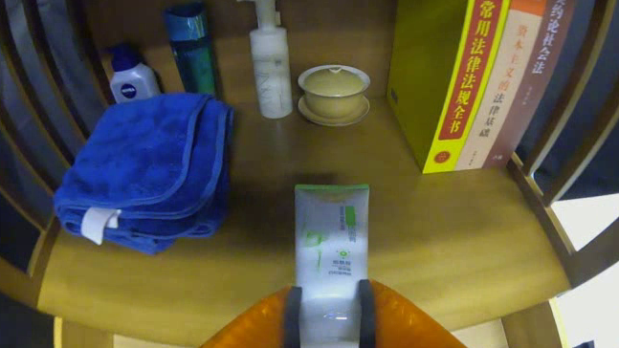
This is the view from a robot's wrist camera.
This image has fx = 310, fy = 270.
Operator: Estimate how far from the lens the wooden desk located at [455, 249] is. Give it in metres. Roughly is fine.
Robot: 0.26 metres
Operator: depth from camera for the blue cap located at [122, 55]
Give it in metres. Roughly is fine.
Robot: 0.32 metres
Operator: Camera distance of the white pump bottle located at [270, 58]? Give it in metres. Roughly is fine.
Robot: 0.34 metres
Operator: Do you think the folded blue towel located at [146, 172] or the lidded cup located at [334, 93] is closer to the camera?
Robot: the folded blue towel
Operator: Tell me if the taller blue bottle located at [192, 49] is nearer to the camera than 0.2 metres. True or false?
Robot: false
Operator: the spot at pixel [537, 222] further from lens than the spot at pixel [360, 85]
True or false?
Robot: false
